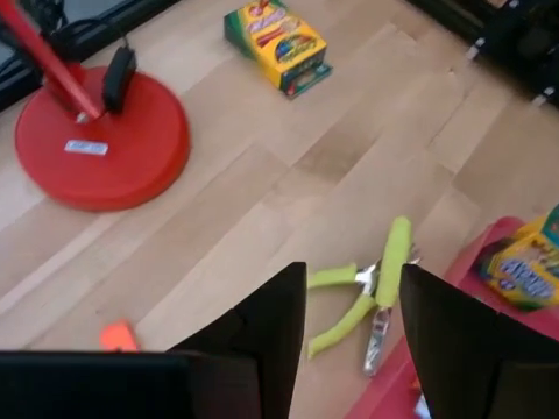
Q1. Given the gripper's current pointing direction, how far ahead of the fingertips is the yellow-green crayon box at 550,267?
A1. Roughly 0.185 m.

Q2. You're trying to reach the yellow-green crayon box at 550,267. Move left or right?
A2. Right.

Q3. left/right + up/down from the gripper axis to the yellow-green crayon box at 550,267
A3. Right 0.186 m, then down 0.095 m.

